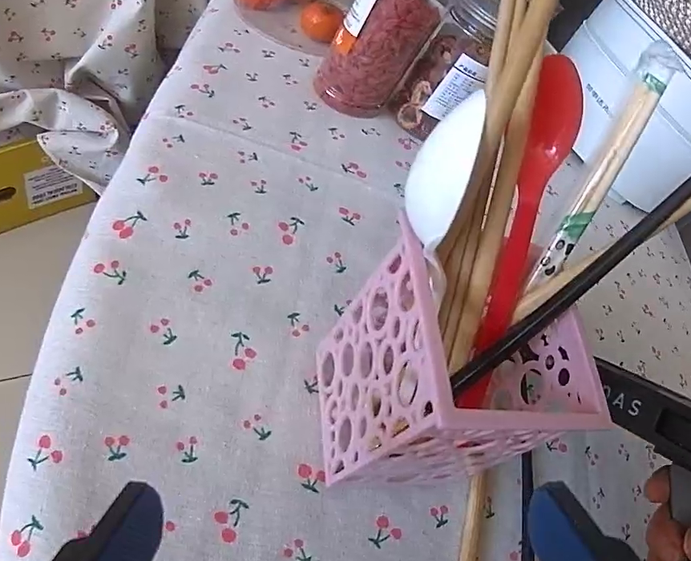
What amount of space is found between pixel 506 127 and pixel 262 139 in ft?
0.614

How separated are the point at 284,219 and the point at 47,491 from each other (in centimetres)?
18.1

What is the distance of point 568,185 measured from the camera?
443mm

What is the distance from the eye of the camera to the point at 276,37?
370 mm

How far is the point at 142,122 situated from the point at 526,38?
0.763 feet

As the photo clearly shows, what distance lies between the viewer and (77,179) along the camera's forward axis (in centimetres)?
52.3

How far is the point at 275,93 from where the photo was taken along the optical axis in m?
0.331

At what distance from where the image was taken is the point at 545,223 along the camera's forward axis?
385 mm

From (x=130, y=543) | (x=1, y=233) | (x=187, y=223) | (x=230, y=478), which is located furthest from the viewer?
(x=1, y=233)

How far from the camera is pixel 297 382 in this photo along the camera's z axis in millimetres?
224

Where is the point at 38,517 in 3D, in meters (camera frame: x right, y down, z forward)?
(-0.118, 0.085, 0.144)

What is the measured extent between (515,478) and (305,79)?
1.013 feet

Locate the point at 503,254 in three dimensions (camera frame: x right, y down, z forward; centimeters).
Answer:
(5.6, -1.0, 16.8)

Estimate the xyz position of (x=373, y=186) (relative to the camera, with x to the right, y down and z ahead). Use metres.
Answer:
(0.018, -0.061, 0.316)

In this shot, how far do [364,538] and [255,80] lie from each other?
0.300 m

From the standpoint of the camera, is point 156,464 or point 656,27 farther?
point 656,27

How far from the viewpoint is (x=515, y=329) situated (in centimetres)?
17.4

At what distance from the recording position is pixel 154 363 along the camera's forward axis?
200 millimetres

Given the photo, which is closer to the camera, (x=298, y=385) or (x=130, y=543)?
(x=130, y=543)

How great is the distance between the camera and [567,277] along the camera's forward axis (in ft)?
0.572

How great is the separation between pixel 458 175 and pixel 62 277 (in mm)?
534

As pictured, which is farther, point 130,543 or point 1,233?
point 1,233

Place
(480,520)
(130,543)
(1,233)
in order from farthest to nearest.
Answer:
(1,233) > (480,520) > (130,543)
